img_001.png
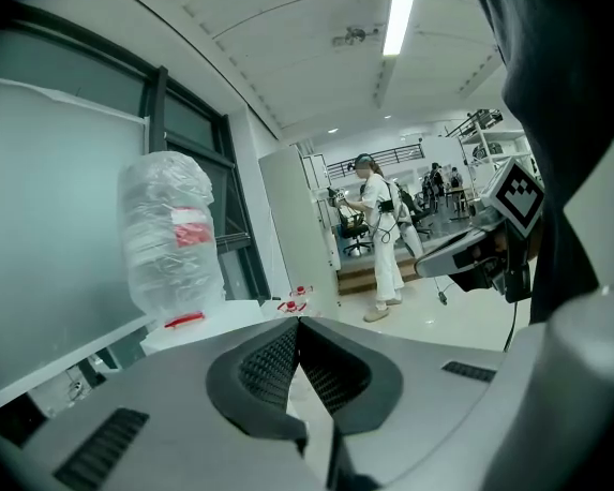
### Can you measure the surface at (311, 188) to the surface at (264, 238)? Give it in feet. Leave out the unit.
2.6

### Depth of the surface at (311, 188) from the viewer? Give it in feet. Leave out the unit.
6.0

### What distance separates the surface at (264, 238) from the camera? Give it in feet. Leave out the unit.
5.5

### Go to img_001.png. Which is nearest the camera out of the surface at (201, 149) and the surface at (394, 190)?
surface at (201, 149)

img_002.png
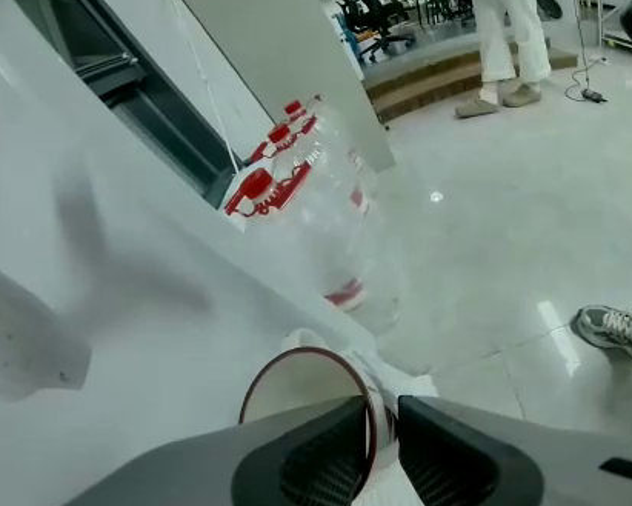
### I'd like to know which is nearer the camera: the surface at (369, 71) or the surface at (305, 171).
surface at (305, 171)

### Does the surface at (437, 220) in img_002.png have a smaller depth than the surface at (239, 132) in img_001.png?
yes

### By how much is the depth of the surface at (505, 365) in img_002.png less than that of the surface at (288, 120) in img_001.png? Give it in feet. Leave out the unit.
7.2

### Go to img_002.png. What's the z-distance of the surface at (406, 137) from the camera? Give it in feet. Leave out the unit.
4.4

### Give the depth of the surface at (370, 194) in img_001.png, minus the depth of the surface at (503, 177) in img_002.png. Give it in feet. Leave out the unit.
2.7

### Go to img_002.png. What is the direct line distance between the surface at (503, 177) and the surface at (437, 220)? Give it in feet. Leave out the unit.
1.1

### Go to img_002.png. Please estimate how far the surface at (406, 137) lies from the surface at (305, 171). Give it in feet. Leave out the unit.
4.0

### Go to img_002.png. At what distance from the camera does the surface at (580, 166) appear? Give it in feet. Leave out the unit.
1.7

